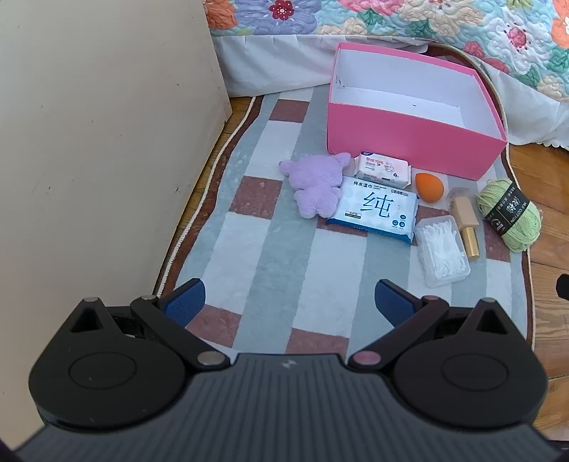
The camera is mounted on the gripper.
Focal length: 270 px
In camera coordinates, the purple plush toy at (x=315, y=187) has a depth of 35.7 cm.
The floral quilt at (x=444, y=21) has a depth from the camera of 32.3 cm.
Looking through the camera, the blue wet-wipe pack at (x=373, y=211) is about 34.6 cm away.
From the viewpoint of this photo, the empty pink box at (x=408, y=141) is 35.8 cm away.
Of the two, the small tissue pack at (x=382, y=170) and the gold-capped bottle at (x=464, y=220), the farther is the small tissue pack.
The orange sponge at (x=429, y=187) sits 35.2 cm from the camera.
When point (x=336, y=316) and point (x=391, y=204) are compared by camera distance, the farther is point (x=391, y=204).
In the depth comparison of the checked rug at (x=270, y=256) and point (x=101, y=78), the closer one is point (x=101, y=78).
